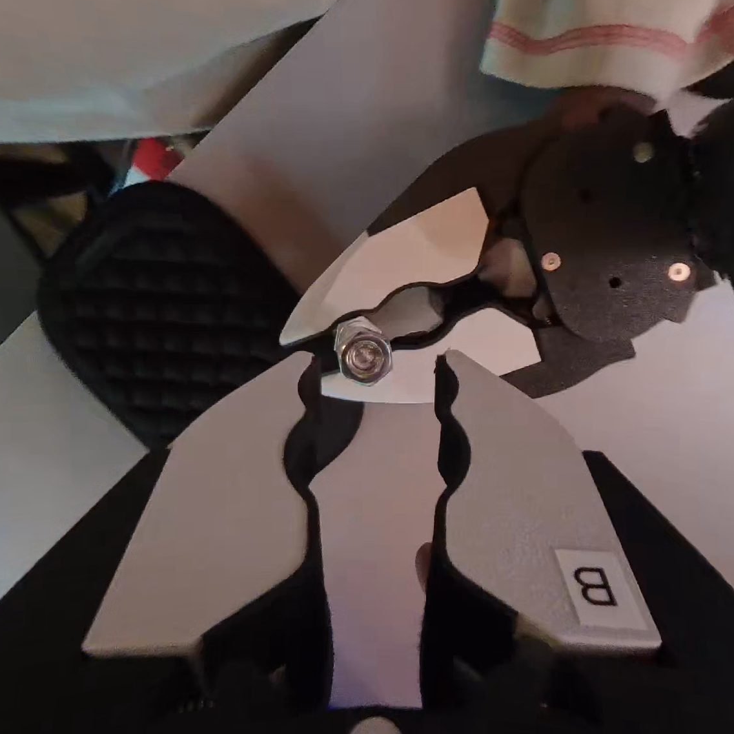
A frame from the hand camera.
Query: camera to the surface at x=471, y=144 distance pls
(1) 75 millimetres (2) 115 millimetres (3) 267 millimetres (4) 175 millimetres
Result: (4)
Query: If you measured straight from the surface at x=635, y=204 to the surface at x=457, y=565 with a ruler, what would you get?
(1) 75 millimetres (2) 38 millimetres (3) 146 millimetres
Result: (3)
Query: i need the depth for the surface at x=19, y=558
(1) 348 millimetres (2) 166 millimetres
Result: (1)
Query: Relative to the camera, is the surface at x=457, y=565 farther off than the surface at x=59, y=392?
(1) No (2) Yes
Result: (1)
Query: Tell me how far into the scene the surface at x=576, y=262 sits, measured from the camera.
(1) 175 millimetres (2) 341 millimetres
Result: (1)
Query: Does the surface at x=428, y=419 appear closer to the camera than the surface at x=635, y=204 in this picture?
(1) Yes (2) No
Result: (2)
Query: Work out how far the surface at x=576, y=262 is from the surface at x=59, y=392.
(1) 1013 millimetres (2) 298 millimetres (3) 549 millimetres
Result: (2)
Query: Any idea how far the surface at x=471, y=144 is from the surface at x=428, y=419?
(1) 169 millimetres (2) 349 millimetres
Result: (1)
